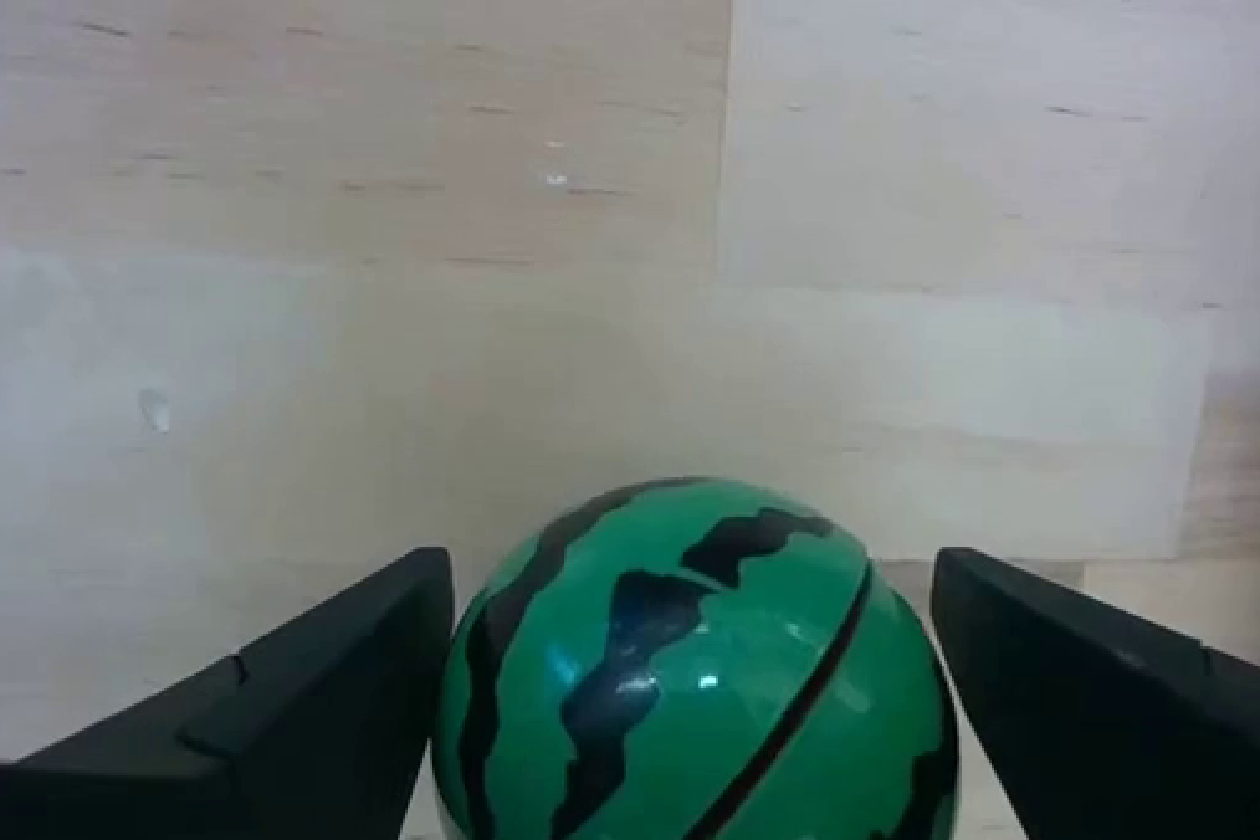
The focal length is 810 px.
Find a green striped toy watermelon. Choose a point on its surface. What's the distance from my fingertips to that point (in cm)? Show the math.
Where the fingertips would meet: at (719, 580), depth ≈ 10.9 cm
Green striped toy watermelon: at (697, 736), depth ≈ 7.6 cm
Ahead = object depth - fingertip depth = 7.6 - 10.9 = -3.3 cm
Right of the fingertips ≈ -0.5 cm
Down from the fingertips ≈ 0.9 cm
Total distance = √(ahead² + right² + down²) = √((-3.3)² + (-0.5)² + 0.9²) = 3.5 cm
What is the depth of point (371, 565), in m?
0.121
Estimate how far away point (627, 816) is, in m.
0.075
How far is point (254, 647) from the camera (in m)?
0.075
